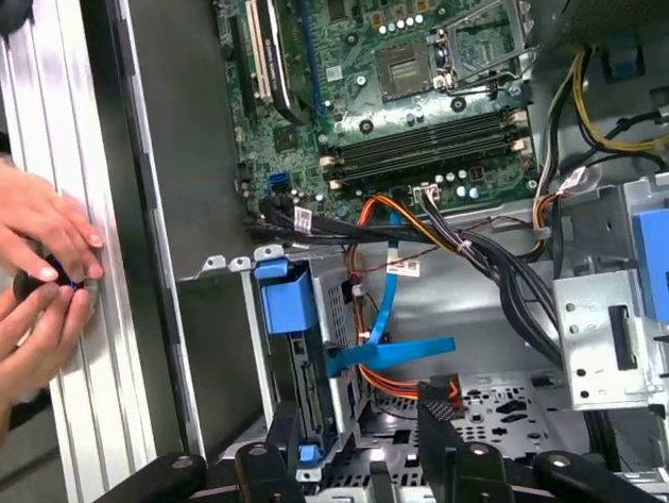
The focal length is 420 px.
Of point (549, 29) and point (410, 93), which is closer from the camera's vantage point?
point (549, 29)

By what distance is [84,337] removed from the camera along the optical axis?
46.2 cm

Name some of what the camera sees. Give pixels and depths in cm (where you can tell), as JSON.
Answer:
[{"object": "flat rectangular disk", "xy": [288, 309], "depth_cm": 22.7}, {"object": "low grey sheet-metal cage", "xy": [341, 305], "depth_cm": 27.5}, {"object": "flat blue cable", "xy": [383, 305]}]

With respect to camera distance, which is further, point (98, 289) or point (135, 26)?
point (98, 289)

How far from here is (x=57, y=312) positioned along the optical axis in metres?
0.41

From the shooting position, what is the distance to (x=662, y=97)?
306mm

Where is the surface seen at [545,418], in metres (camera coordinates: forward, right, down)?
(0.269, 0.136, 0.108)

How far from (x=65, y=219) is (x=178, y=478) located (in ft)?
1.36

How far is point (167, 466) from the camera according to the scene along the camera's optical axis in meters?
0.10

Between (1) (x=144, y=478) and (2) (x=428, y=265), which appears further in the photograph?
(2) (x=428, y=265)

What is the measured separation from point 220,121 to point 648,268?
0.32 meters

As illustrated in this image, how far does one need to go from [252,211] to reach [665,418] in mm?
314

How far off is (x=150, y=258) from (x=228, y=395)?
0.12 metres

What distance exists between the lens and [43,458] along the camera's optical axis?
3.999 ft

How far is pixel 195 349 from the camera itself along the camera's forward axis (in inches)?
10.74

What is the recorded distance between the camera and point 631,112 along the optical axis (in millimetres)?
312

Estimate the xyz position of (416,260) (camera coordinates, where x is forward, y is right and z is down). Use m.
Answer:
(0.310, 0.060, 0.006)

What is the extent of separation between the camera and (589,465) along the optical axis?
0.336 ft
